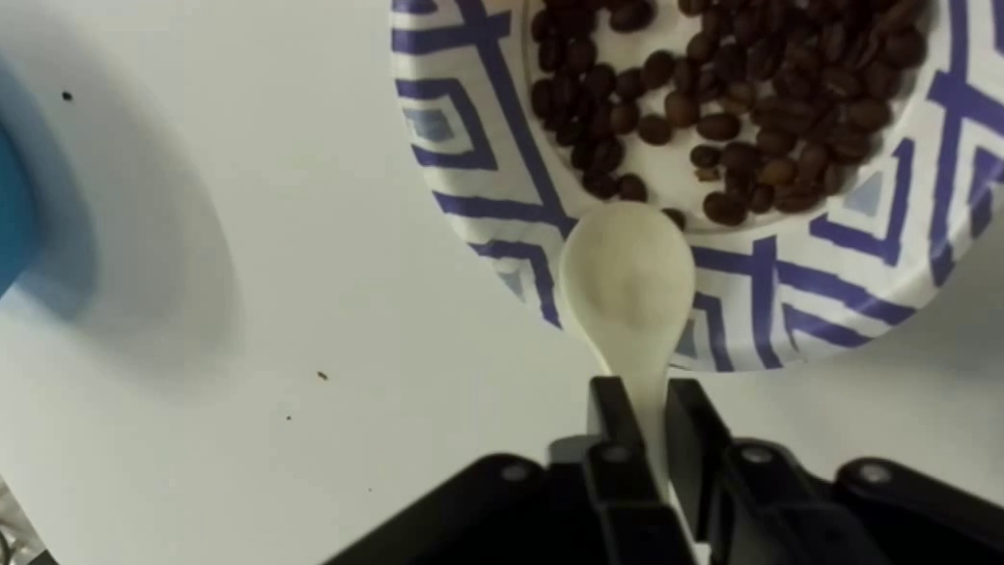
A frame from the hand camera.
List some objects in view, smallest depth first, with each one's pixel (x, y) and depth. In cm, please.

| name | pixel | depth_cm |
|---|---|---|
| brown coffee bean | [906, 48] | 15.6 |
| brown coffee bean | [881, 81] | 16.1 |
| brown coffee bean | [773, 143] | 17.5 |
| brown coffee bean | [701, 48] | 17.7 |
| brown coffee bean | [781, 171] | 17.7 |
| brown coffee bean | [722, 127] | 17.8 |
| brown coffee bean | [739, 156] | 18.0 |
| brown coffee bean | [657, 70] | 18.1 |
| brown coffee bean | [629, 84] | 18.5 |
| brown coffee bean | [701, 155] | 18.5 |
| brown coffee bean | [722, 209] | 18.8 |
| brown coffee bean | [653, 129] | 18.8 |
| brown coffee bean | [624, 116] | 18.8 |
| brown coffee bean | [630, 187] | 19.8 |

